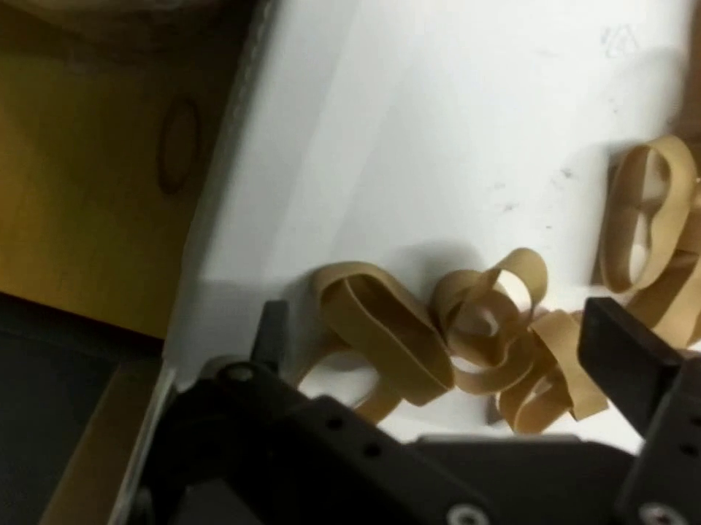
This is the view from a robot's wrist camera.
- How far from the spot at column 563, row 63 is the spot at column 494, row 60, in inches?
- 0.9 inches
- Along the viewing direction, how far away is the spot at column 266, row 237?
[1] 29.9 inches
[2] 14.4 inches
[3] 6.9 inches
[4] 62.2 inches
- [3]
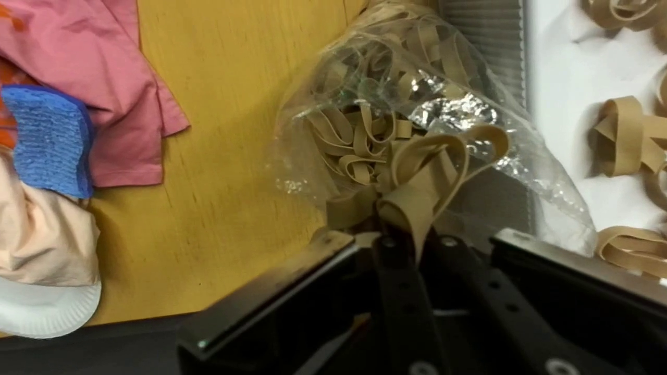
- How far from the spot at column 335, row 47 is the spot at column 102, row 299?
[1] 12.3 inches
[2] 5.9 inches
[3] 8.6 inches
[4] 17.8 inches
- [4]
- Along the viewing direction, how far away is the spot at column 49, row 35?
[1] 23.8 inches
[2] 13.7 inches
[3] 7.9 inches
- [2]
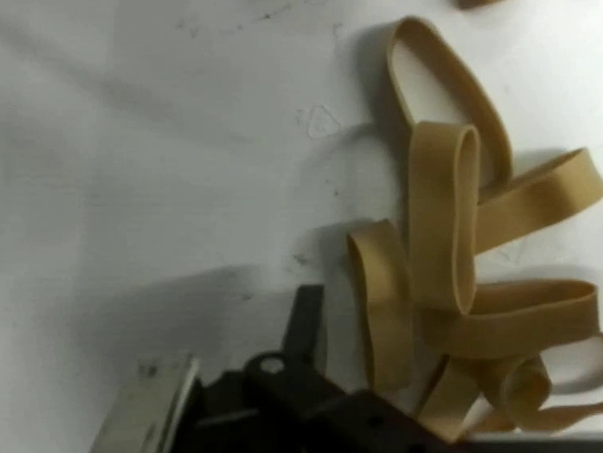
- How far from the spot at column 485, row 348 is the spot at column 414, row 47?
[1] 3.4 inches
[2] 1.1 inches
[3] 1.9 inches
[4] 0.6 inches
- [1]
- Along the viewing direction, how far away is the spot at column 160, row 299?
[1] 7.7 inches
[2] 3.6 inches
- [1]
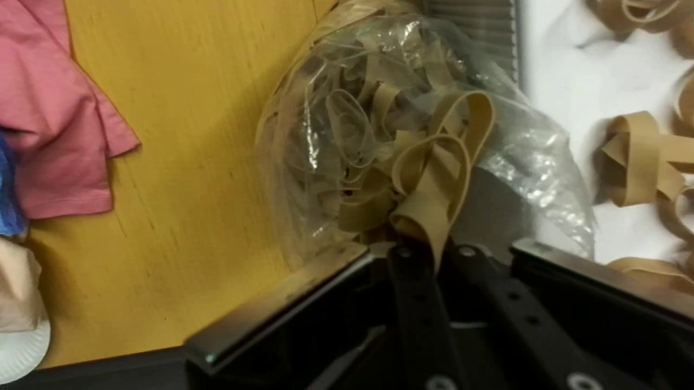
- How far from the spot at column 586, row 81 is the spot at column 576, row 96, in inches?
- 0.3 inches
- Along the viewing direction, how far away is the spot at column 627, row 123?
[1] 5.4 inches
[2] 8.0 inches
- [2]
